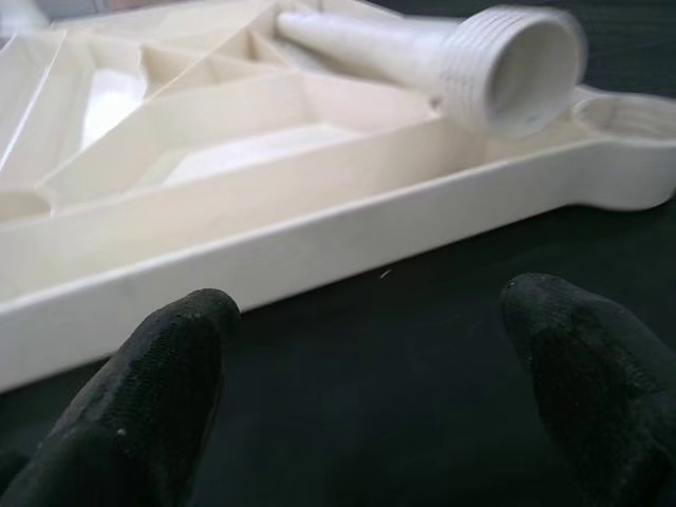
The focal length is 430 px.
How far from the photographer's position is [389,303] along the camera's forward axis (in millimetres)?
167

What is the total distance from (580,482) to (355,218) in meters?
0.102

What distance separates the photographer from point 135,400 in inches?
2.45

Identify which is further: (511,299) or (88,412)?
(511,299)

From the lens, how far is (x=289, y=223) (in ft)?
0.476

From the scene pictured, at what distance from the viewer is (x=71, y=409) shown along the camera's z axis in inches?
2.35

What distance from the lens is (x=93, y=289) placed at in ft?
0.447

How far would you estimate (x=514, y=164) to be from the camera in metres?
0.159

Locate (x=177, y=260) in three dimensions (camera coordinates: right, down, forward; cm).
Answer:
(-5.0, 0.2, 13.2)

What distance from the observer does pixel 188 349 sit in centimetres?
7.5

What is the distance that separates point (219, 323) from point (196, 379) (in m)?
0.014

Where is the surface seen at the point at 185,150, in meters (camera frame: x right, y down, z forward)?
(-0.089, -0.058, 0.244)

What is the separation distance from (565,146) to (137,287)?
0.529 feet

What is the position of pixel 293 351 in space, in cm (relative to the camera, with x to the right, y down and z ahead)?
(-1.7, 3.5, 15.5)

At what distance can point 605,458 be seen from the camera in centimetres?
6.4

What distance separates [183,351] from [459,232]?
12.8 centimetres

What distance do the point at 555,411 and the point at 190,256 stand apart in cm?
10.5

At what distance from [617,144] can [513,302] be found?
117mm

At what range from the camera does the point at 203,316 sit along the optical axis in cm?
8.3

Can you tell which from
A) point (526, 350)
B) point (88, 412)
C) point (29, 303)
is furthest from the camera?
point (29, 303)

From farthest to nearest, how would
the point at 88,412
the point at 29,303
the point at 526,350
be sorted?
the point at 29,303, the point at 526,350, the point at 88,412

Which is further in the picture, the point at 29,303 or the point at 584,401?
the point at 29,303
